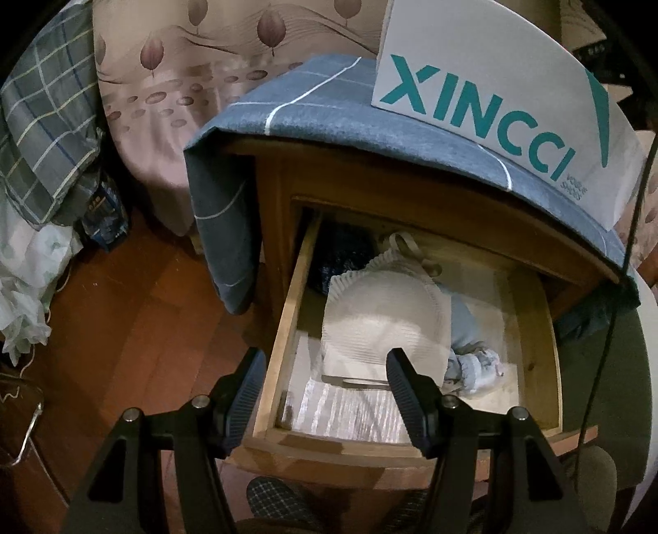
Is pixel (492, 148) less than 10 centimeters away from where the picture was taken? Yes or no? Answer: No
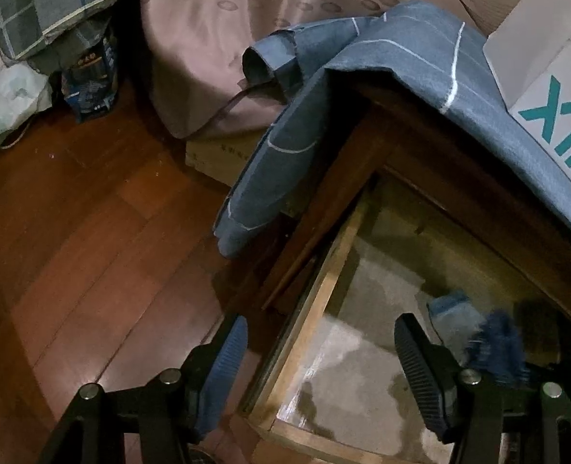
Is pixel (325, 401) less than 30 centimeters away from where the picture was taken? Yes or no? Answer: Yes
